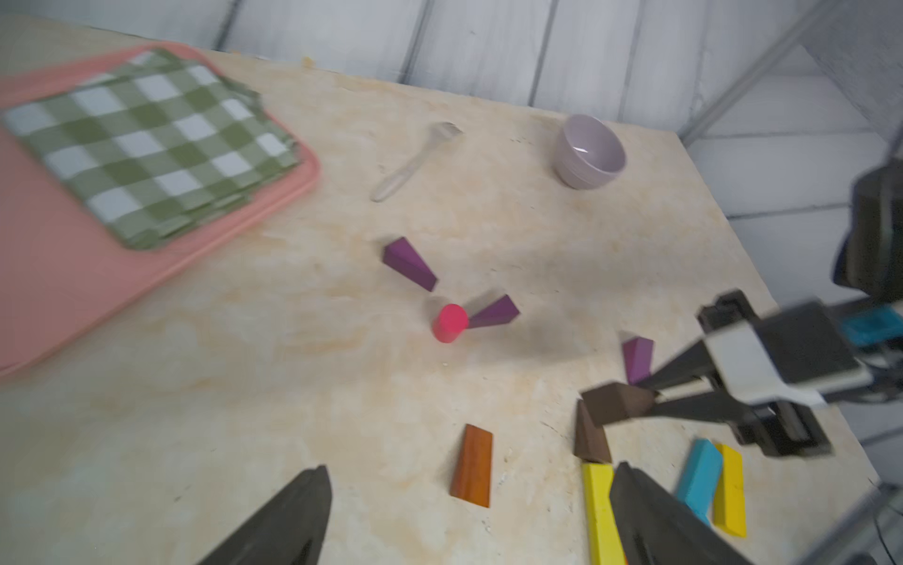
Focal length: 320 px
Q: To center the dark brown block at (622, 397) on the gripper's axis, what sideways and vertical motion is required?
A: right by 4.4 inches, down by 2.7 inches
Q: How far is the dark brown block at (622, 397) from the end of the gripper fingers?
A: 6.6 inches
